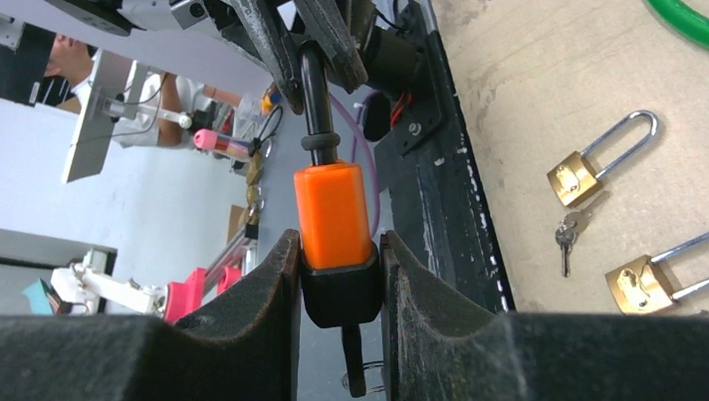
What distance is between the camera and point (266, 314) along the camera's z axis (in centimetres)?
7.8

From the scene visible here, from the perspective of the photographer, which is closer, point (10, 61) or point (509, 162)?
point (509, 162)

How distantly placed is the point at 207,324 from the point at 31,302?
2808mm

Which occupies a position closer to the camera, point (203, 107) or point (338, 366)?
point (338, 366)

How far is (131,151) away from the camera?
2.811m

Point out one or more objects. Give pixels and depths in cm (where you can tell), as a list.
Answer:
- dark key (353,355)
- black shackle (314,97): 11.7 cm

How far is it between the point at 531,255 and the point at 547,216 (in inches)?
1.19

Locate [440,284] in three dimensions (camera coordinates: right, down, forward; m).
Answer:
(0.019, 0.018, 0.096)

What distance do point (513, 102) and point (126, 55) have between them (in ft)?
3.075

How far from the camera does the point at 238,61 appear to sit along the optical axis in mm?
917

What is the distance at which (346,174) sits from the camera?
0.370 ft

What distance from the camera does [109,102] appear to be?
3.853ft

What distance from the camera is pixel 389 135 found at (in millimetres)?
506

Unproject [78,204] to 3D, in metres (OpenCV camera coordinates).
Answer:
(-1.615, 0.023, 2.482)

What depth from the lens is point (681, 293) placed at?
0.749ft

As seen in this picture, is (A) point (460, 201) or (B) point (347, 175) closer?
(B) point (347, 175)

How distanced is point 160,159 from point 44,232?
0.825 metres

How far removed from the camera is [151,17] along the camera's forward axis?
17.18 inches
